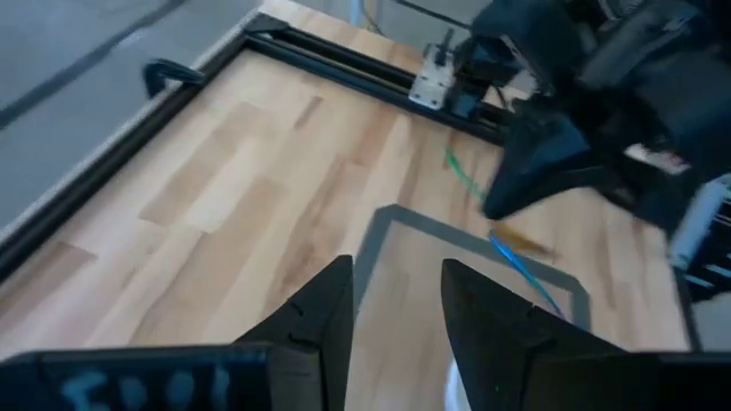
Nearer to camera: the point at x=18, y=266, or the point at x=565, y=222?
the point at x=18, y=266
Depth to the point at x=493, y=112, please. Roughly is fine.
about 24 inches
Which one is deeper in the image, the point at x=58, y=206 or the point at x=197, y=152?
the point at x=197, y=152
